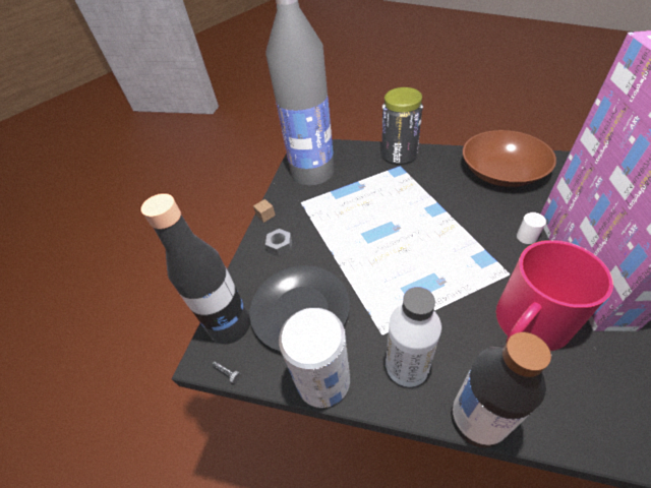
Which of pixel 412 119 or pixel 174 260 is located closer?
pixel 174 260

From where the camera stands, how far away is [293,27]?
512 millimetres

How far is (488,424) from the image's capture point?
1.087 ft

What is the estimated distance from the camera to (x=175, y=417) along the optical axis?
1.101 m

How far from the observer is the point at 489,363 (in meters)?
0.303

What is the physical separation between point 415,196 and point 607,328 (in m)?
0.335

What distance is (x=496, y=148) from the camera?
0.698m

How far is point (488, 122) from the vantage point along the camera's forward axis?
196.8 centimetres

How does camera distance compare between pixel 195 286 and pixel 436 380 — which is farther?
pixel 436 380

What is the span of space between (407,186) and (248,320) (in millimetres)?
373

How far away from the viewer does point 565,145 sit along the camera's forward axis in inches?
69.86

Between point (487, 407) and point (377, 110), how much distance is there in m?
2.081

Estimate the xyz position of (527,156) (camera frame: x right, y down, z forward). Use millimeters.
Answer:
(375, -163, 674)

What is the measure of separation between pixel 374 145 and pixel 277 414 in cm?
81.8

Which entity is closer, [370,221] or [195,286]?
[195,286]

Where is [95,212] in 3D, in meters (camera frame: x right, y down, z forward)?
(-1.131, -0.152, 1.782)

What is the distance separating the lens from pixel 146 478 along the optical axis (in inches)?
39.40
